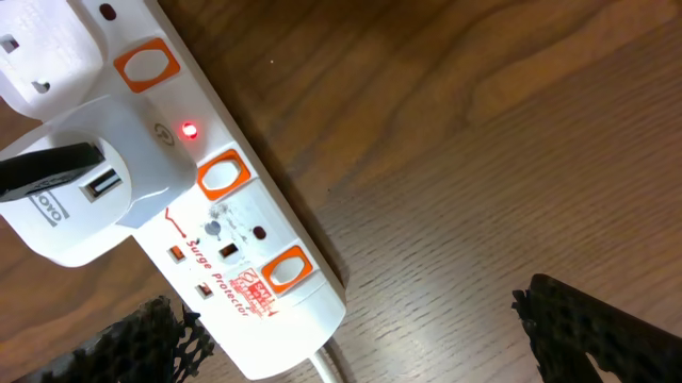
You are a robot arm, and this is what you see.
Q1. Looking at this photo, what's the depth of the socket at pixel column 229, row 228?
(A) 0.242 m (B) 0.155 m (C) 0.064 m (D) 0.099 m
A1. B

Q2. Looking at this photo, what's the depth of pixel column 533, row 327?
(A) 0.190 m (B) 0.087 m (C) 0.039 m
A2. B

Q3. Looking at this photo, what's the depth of pixel column 323, row 157?
(A) 0.290 m (B) 0.172 m (C) 0.489 m
A3. B

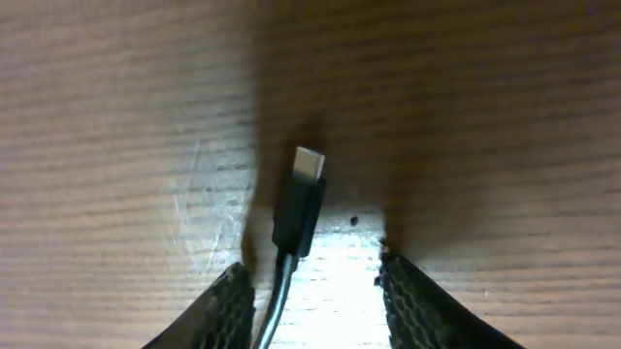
Q4. Looking at this photo, what's the depth of the charger at pixel column 298, row 209?
(A) 0.231 m (B) 0.140 m (C) 0.084 m (D) 0.051 m
A4. C

Q5. Looking at this photo, what's the depth of pixel column 127, row 41?
(A) 0.050 m (B) 0.075 m
A5. B

Q6. Looking at this photo, what's the depth of pixel column 185, row 48?
(A) 0.039 m (B) 0.021 m (C) 0.075 m (D) 0.142 m
A6. C

